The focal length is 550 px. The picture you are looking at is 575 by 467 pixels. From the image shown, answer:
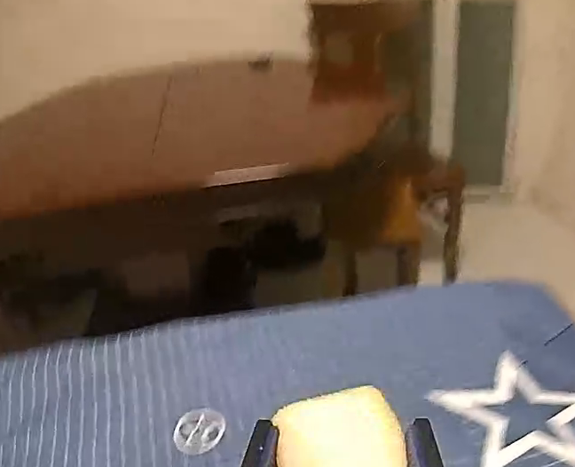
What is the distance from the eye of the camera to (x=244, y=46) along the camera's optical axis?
6.037 ft

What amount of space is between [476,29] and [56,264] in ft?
5.970

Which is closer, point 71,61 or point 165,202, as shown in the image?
point 165,202

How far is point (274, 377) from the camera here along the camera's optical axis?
1.500ft

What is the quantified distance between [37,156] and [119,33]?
0.858 metres

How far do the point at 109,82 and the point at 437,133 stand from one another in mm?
1307

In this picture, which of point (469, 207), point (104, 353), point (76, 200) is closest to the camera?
point (104, 353)

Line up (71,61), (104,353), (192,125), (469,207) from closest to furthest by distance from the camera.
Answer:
(104,353)
(192,125)
(71,61)
(469,207)

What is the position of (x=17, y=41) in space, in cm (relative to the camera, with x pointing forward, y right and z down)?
(168.6, -96.5, -70.0)

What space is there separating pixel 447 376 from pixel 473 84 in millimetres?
1917

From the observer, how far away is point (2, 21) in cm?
164.4

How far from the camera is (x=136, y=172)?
2.988 ft

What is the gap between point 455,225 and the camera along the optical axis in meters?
1.680

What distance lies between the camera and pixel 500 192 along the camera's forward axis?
7.653 ft

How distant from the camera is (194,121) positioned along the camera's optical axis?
1.166 metres

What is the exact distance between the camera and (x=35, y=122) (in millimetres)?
1341

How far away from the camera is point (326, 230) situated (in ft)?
4.417

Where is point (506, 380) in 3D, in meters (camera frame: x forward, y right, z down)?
(0.432, 0.189, 0.125)

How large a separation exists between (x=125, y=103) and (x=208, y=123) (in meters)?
0.390

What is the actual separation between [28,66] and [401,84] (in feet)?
4.405

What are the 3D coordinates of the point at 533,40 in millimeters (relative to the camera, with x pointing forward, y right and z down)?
(1973, 978, -819)

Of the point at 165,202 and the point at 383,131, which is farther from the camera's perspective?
the point at 383,131
